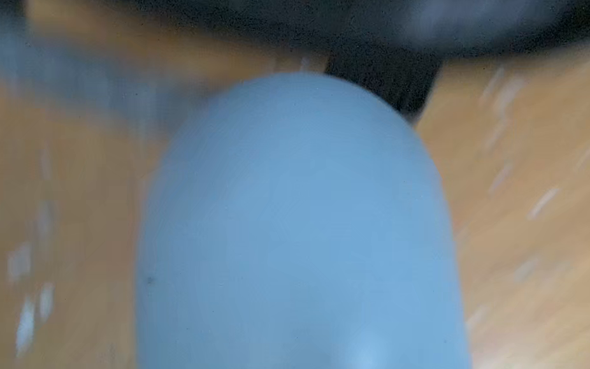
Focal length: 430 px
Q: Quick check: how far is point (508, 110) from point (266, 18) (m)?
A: Straight line: 0.084 m.
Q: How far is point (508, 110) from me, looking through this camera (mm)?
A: It's about 141 mm away.
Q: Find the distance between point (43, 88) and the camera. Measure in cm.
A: 14.7 cm from the camera.
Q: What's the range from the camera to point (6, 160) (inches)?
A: Point (6, 160) sits about 5.7 in away.
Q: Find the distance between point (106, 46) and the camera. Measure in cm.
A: 14.7 cm, roughly.
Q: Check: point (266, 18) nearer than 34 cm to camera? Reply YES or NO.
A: YES
